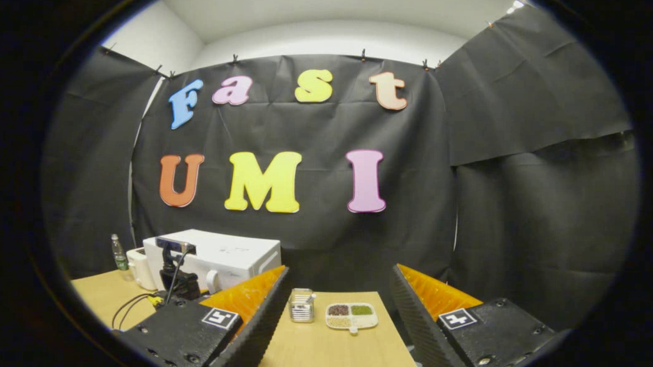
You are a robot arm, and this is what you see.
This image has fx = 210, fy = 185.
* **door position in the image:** not in frame
* **divided dish pixel:** 351,315
